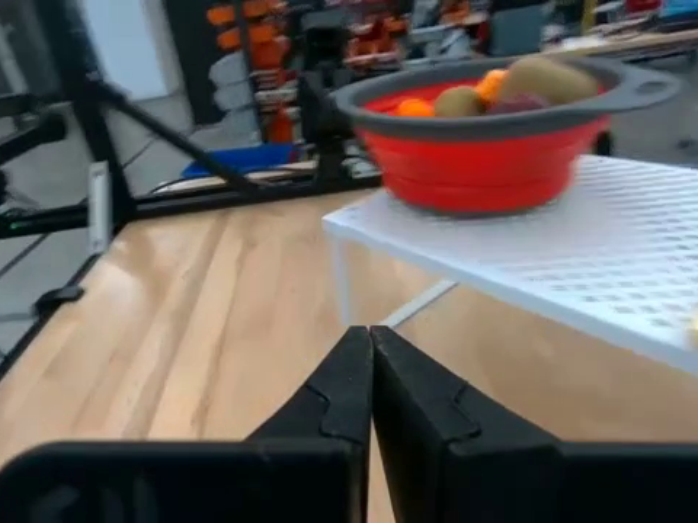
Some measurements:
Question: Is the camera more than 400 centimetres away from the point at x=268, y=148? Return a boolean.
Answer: false

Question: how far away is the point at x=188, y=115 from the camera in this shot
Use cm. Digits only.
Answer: 469.4

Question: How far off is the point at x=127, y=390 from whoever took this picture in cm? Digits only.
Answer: 42.2

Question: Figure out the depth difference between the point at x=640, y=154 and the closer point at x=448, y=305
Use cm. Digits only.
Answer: 251.2

